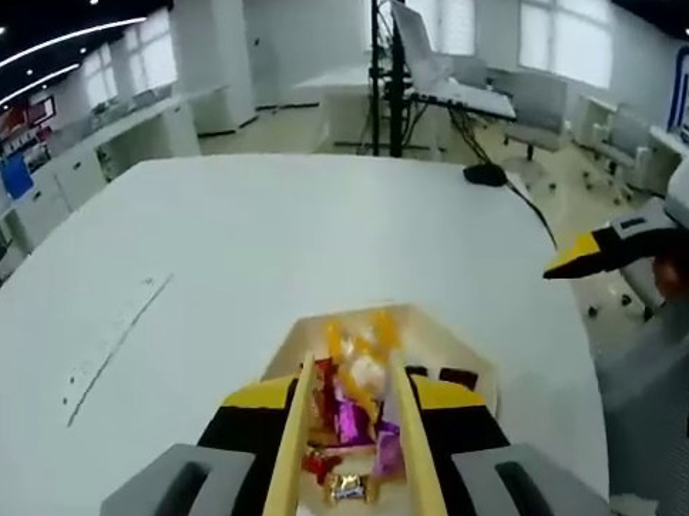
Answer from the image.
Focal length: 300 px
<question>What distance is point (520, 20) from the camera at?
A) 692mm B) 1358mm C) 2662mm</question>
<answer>C</answer>
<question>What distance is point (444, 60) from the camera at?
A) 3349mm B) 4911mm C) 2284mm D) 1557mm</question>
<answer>A</answer>
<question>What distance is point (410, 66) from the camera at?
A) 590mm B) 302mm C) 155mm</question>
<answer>A</answer>
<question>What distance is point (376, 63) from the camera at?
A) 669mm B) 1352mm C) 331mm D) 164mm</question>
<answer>B</answer>
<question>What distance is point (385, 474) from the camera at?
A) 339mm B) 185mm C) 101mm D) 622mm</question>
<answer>B</answer>
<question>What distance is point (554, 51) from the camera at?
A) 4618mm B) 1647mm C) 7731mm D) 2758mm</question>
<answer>D</answer>
